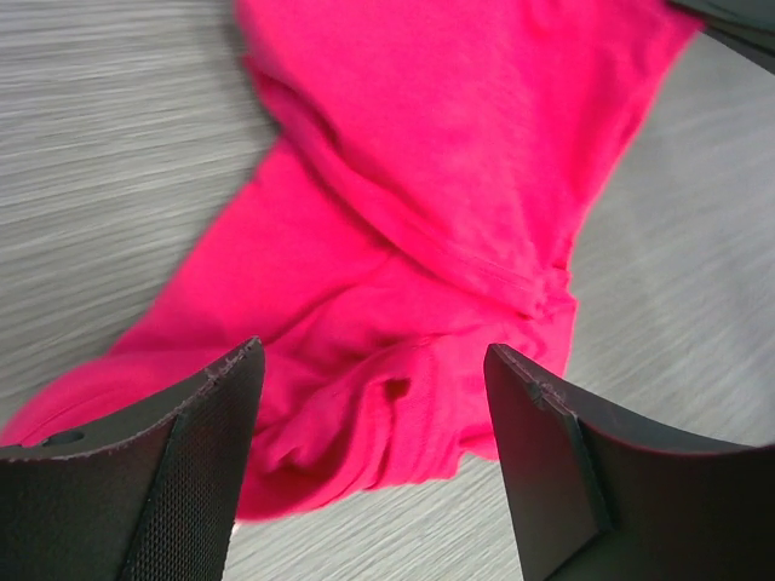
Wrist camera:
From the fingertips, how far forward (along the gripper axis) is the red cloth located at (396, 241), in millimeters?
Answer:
81 millimeters along the approach axis.
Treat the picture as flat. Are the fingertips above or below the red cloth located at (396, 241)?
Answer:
The fingertips appear below the red cloth located at (396, 241) in the picture.
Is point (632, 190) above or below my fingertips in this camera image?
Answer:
In the camera image, point (632, 190) is above the fingertips.
